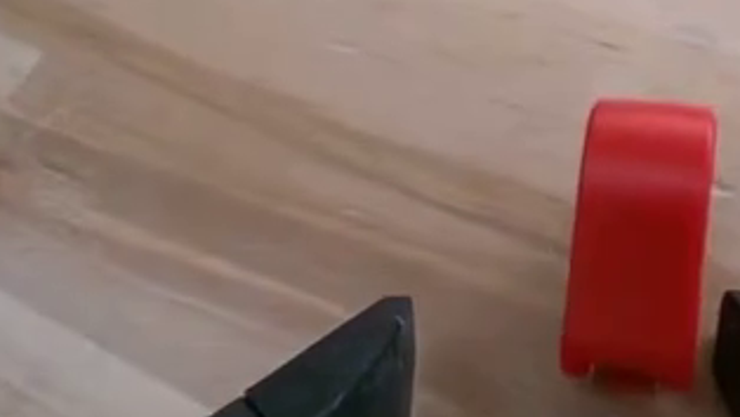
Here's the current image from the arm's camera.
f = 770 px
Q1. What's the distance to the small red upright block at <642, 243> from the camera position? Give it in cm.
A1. 8.7 centimeters from the camera.

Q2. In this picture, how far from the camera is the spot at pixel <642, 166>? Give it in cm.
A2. About 8.8 centimeters from the camera.

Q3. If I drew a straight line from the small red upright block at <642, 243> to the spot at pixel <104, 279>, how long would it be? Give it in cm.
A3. Best guess: 8.7 centimeters.

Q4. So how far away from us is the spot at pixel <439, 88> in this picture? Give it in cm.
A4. Somewhere near 12.5 centimeters.

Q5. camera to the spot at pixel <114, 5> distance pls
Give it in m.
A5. 0.154 meters from the camera.

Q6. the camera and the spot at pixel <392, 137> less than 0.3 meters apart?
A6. yes

